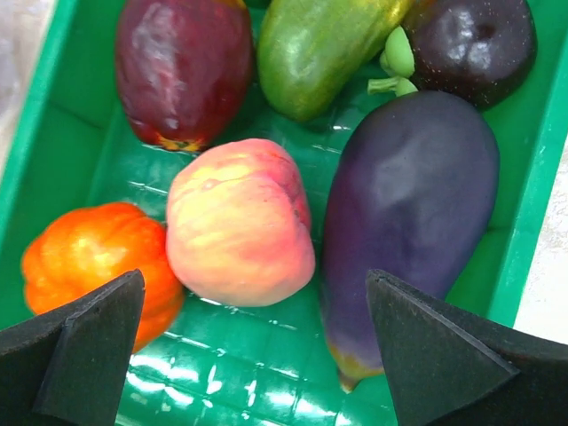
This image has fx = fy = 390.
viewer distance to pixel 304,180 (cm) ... 23.2
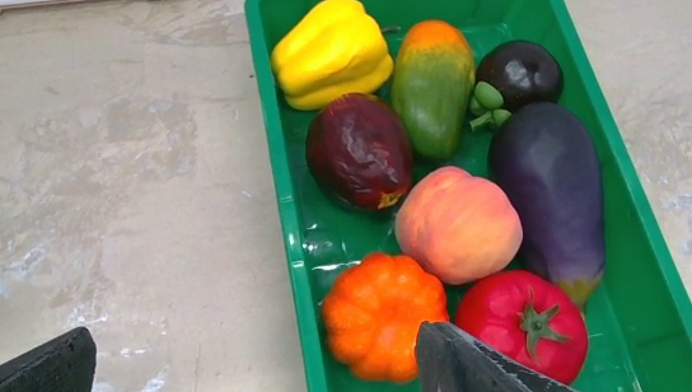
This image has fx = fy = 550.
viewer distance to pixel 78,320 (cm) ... 37.1
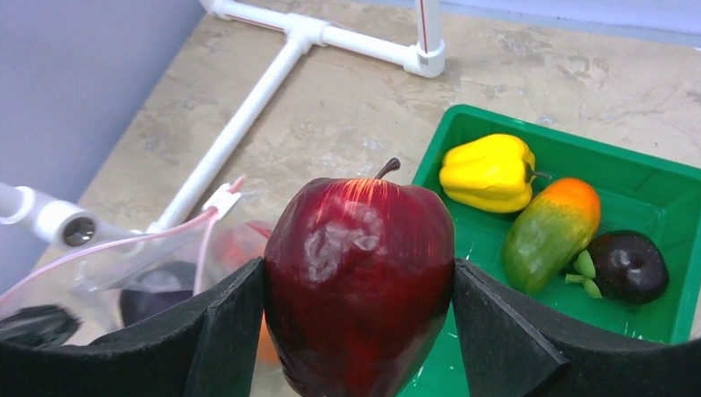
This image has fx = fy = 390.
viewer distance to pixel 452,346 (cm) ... 36.4
